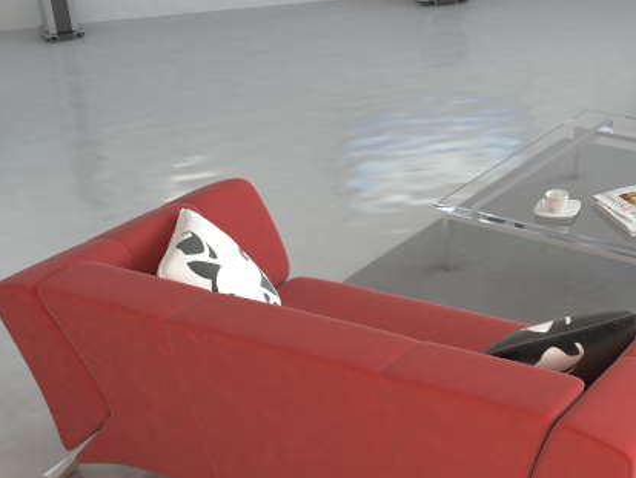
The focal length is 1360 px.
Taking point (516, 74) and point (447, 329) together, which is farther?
point (516, 74)

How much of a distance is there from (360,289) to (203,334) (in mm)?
952

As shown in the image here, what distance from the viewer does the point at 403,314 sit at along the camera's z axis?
388cm

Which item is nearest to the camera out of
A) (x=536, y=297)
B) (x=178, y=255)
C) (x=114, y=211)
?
(x=178, y=255)

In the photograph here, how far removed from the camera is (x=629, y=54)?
23.3 feet

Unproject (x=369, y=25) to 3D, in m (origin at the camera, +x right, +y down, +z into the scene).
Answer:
(0.30, -1.22, 7.95)

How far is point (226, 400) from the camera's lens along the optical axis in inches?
129

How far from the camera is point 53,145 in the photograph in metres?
6.55

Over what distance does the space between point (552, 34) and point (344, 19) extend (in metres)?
1.27

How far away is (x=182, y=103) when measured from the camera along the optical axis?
22.8 ft

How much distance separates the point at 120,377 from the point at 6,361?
1308 millimetres

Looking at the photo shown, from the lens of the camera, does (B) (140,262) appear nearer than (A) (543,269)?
Yes

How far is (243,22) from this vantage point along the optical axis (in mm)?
8197

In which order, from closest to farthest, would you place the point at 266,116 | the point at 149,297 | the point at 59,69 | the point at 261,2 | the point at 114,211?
1. the point at 149,297
2. the point at 114,211
3. the point at 266,116
4. the point at 59,69
5. the point at 261,2

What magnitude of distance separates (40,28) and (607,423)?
6.15 meters

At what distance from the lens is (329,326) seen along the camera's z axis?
3.15 meters

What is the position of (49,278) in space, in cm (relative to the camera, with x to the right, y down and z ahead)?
(-67, 10, 351)

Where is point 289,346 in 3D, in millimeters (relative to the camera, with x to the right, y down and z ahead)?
(-63, 242, 3076)

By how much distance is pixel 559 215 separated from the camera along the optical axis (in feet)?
15.1

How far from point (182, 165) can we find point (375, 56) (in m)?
1.66

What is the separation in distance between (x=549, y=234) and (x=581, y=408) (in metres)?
1.86

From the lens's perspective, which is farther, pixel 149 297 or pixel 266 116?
pixel 266 116

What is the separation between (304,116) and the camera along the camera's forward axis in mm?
6642
